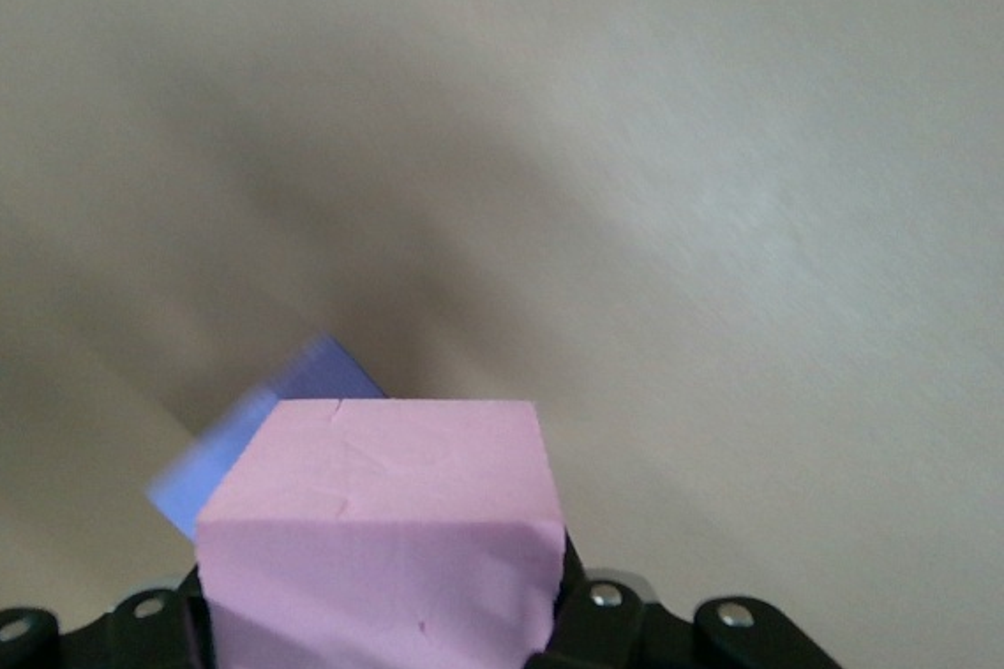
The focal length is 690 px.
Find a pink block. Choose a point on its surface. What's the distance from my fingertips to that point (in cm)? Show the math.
Where the fingertips would meet: pixel (398, 525), depth ≈ 16.4 cm
Pink block: pixel (382, 537), depth ≈ 10.7 cm
Forward = object depth - fingertip depth = 10.7 - 16.4 = -5.7 cm
Right of the fingertips ≈ 0.1 cm
Down from the fingertips ≈ -1.9 cm
Total distance = √(forward² + right² + down²) = √((-5.7)² + 0.1² + (-1.9)²) = 6.0 cm
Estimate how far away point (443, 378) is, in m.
0.261
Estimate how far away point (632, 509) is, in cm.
25.9
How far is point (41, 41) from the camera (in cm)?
26.1
